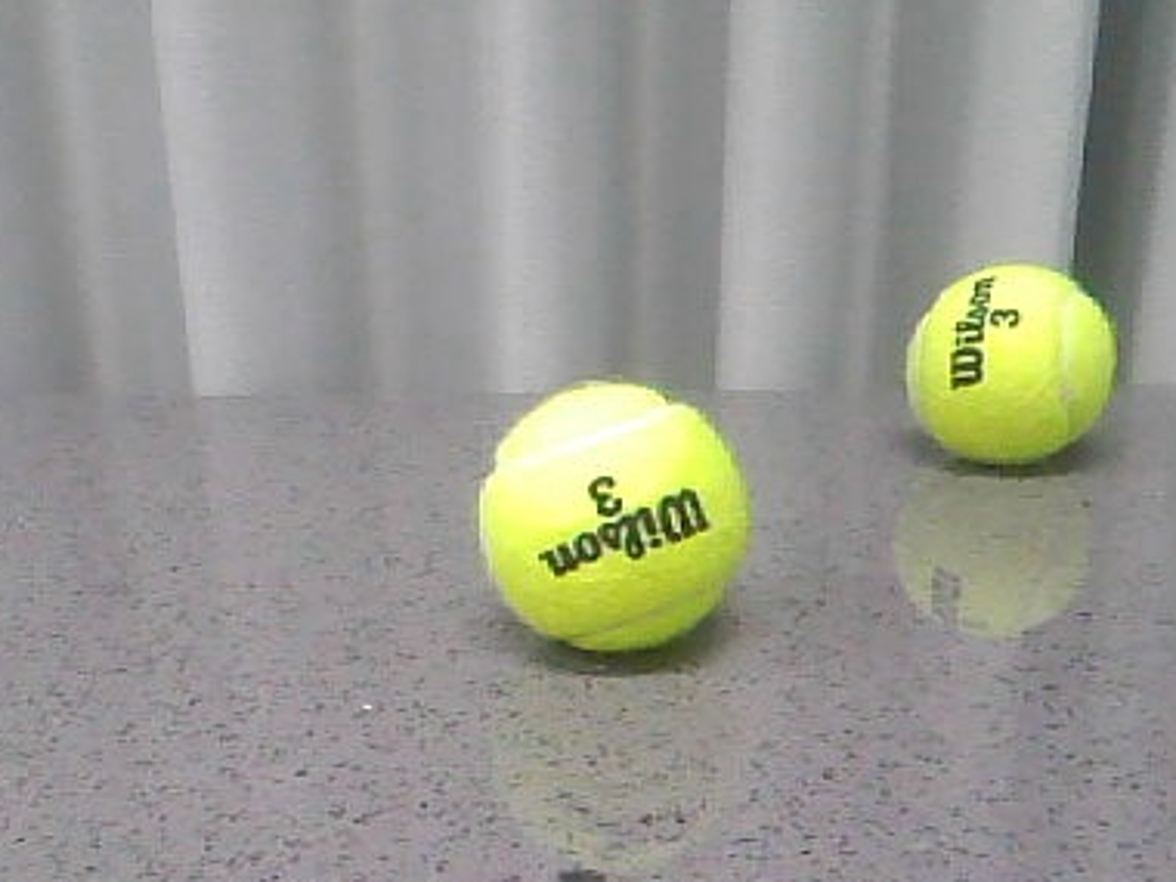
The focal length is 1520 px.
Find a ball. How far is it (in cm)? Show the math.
Location: (614, 496)
Edge pixels: (554, 635), (672, 399)
Size in the image = sqrt((672 - 554)^2 + (635 - 399)^2) = 264 px
Real size ≈ 6.4 cm
Distance from the camera = focal length * real size / size in the image = 1520 * 6.4 / 264 = 36.8 cm
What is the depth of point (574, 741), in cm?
34.2
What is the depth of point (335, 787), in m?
0.325
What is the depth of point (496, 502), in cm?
36.8
